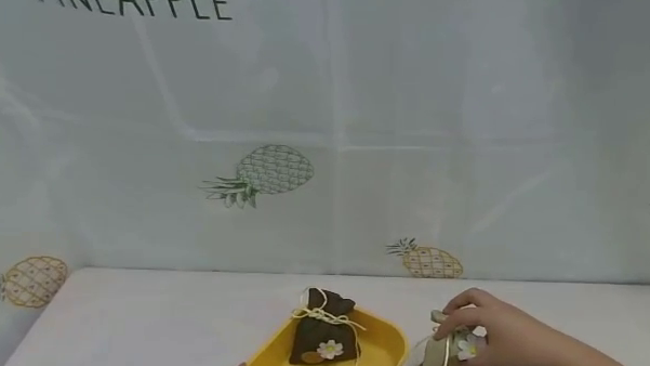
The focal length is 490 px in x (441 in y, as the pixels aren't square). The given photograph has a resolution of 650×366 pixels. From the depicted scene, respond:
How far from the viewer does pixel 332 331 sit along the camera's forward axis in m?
0.620

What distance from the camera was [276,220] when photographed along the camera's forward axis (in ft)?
2.319

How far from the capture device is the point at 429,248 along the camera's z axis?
2.410ft

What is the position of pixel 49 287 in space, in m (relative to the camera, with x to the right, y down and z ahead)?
(-0.404, 0.175, 0.791)

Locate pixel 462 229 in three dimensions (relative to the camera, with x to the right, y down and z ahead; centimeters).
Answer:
(20.3, 7.7, 70.6)

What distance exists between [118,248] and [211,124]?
32.5cm

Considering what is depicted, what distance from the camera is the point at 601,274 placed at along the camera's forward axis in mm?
741

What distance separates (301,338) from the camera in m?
0.638

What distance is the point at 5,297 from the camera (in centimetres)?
71.5

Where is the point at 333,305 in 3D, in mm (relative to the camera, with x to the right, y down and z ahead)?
(11, 174, 627)

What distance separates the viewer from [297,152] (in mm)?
613

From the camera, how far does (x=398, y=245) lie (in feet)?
2.397

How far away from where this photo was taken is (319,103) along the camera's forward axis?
1.839 feet
